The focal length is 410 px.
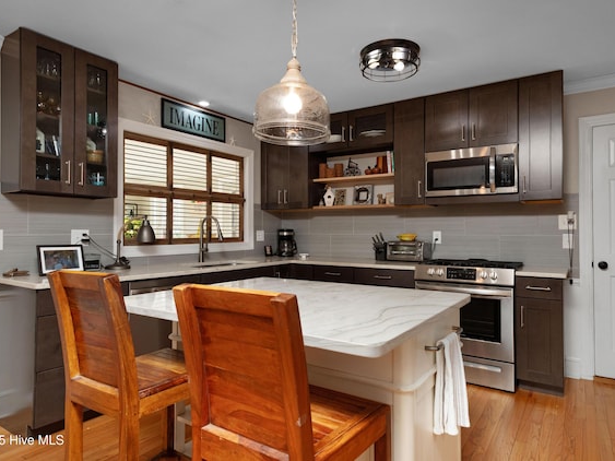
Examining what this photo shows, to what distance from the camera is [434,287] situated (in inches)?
135

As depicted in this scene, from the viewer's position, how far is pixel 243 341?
3.56 feet

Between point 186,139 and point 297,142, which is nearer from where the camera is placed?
point 297,142

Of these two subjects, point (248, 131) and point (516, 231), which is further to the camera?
point (248, 131)

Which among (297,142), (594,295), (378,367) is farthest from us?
(594,295)

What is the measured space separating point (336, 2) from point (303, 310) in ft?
5.60

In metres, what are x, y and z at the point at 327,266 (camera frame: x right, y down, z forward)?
(0.20, 0.35, 4.06)

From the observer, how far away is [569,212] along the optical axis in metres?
3.42

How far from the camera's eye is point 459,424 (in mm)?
1645

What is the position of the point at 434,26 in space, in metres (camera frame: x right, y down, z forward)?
(0.77, -1.24, 2.49)

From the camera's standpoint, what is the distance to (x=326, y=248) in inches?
190

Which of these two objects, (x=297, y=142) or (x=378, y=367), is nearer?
(x=378, y=367)

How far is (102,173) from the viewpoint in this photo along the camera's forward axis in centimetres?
302

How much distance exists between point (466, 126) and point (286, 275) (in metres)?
2.24

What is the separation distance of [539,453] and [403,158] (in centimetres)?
256

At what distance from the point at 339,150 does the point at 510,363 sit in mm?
2541

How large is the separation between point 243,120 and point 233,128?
0.17 meters

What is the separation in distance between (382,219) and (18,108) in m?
3.25

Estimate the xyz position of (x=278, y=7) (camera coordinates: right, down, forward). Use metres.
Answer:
(-0.16, -1.25, 2.30)

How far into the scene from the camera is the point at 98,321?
1.46 metres

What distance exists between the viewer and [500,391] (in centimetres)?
312

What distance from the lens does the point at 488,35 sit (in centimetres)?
259

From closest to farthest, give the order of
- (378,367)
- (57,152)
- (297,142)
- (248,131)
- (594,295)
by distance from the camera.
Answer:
(378,367) < (297,142) < (57,152) < (594,295) < (248,131)
